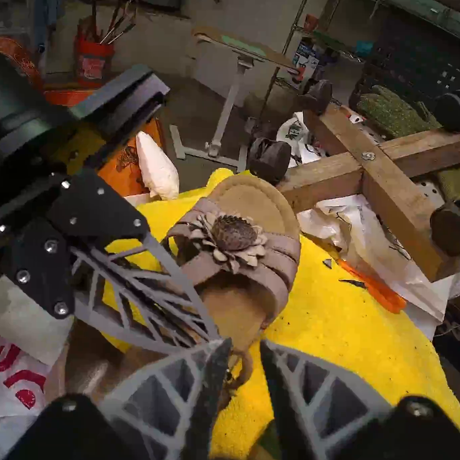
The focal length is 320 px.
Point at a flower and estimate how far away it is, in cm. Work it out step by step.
Position in the image: (236, 242)
Endpoints: (199, 216), (258, 257)
Span in the image = √((258 − 199)² + (257 − 216)²) = 72 px
Real span ≈ 4.9 cm
Distance = focal length × real span / span in the image = 320 × 4.9 / 72 = 21.8 cm
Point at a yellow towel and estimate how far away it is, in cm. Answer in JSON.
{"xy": [331, 320], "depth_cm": 29.5}
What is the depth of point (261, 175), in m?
0.361
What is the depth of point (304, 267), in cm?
33.9
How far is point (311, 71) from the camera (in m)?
2.192
